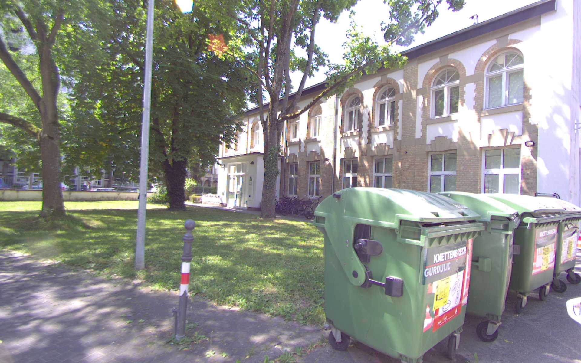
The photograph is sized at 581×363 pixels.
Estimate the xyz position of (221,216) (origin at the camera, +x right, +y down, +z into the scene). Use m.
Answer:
(-2.78, 1.24, 11.67)

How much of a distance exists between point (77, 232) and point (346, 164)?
49.2ft

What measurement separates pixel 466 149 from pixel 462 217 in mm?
10566

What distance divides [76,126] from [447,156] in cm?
1591

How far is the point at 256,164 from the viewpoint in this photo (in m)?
19.9

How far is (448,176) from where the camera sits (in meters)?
12.9

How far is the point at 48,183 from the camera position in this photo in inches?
351

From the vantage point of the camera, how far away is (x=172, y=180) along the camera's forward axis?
16326 millimetres

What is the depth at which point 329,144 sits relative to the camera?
57.0 feet

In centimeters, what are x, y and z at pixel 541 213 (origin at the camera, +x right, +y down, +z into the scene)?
(334, 38, 400)

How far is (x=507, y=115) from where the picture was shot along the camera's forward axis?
35.1 feet

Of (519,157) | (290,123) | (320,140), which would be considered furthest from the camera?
(290,123)

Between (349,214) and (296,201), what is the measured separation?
14.4 m

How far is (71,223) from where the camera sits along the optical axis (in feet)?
27.9

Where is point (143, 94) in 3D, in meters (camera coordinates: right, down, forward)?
(-2.30, -1.32, 4.60)

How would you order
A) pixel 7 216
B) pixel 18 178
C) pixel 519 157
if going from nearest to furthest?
pixel 7 216, pixel 519 157, pixel 18 178

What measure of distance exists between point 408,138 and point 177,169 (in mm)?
12011

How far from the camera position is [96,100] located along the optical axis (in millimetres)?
15773

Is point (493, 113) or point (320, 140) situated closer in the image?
point (493, 113)

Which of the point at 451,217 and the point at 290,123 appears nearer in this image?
the point at 451,217

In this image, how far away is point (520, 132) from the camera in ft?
33.8

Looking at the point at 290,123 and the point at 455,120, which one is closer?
the point at 455,120

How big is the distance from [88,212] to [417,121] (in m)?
13.8
